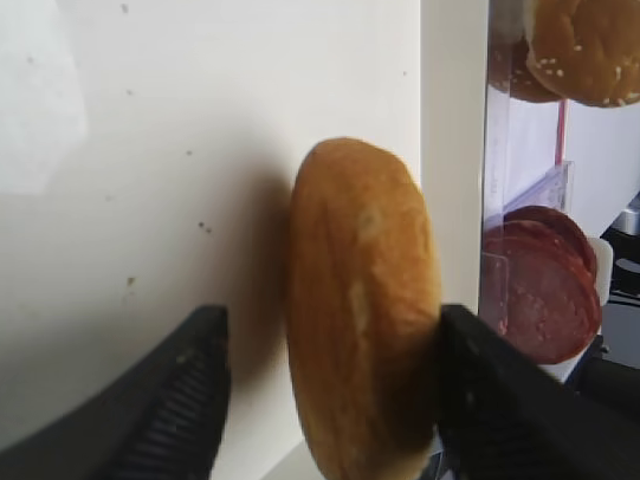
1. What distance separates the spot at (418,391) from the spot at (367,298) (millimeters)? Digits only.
20
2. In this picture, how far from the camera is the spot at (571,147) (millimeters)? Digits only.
410
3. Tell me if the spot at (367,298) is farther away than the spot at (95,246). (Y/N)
N.
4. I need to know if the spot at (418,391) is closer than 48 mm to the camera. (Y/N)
N.
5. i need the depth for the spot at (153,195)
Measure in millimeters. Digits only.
141
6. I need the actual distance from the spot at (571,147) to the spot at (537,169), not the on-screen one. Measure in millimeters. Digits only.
66
